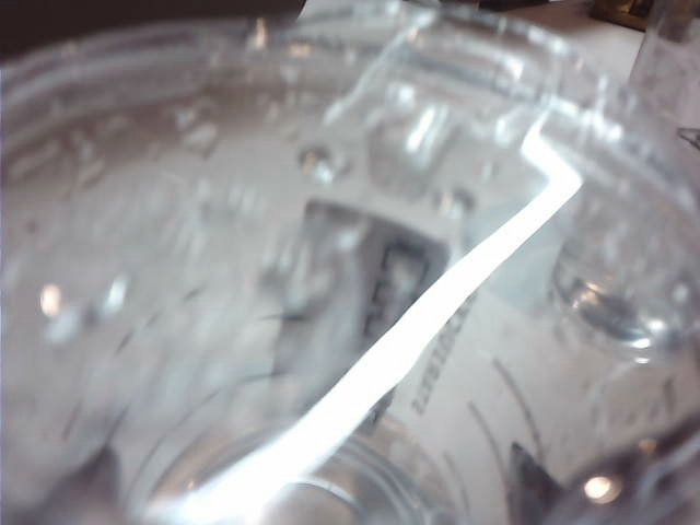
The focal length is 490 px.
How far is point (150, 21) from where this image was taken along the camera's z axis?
0.34m

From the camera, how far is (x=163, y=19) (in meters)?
0.35

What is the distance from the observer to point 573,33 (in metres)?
0.71
